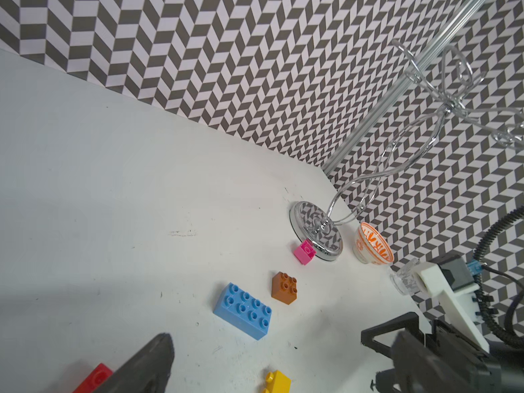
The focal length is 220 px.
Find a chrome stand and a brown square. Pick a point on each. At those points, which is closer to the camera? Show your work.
Chrome stand: pixel (316, 230), depth ~ 48.6 cm
Brown square: pixel (284, 287), depth ~ 32.3 cm
Comparison: 32.3 < 48.6
Answer: brown square
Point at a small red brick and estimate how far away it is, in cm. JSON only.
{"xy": [93, 378], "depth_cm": 15.9}
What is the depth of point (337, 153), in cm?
86.3
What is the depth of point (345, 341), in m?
0.360
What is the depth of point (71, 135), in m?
0.287
